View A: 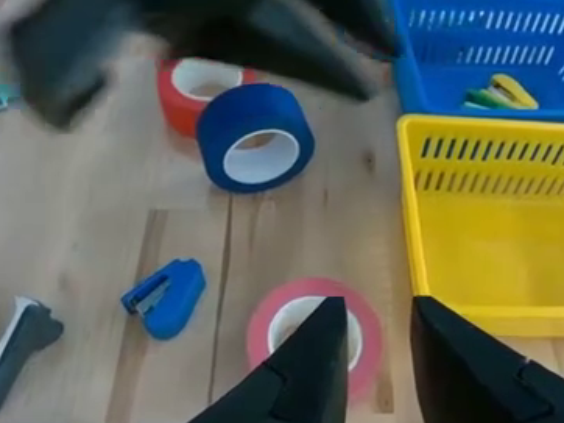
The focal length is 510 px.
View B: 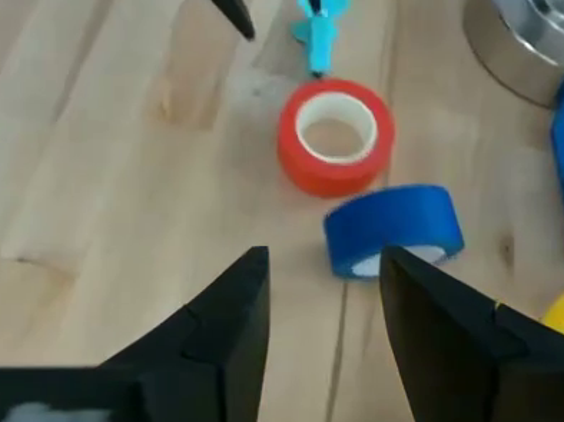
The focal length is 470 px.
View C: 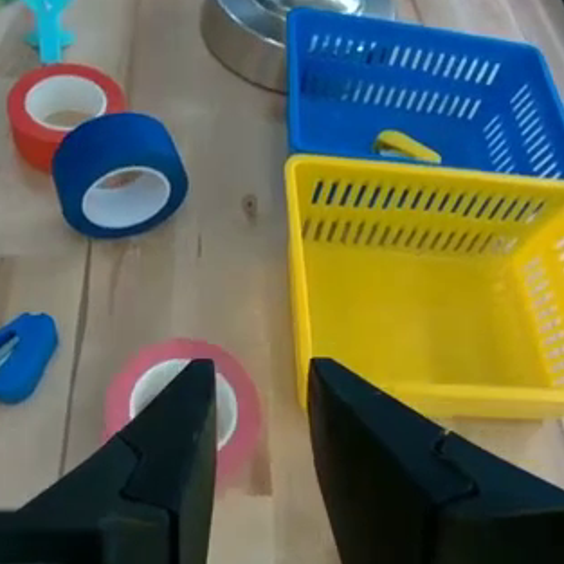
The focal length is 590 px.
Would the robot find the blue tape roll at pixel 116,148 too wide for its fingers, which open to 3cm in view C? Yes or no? Yes
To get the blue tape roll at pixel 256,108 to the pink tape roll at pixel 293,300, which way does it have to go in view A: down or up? Down
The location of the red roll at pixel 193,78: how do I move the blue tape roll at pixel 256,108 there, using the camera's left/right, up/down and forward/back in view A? 5.0cm to the left; 3.5cm up; 6.3cm forward
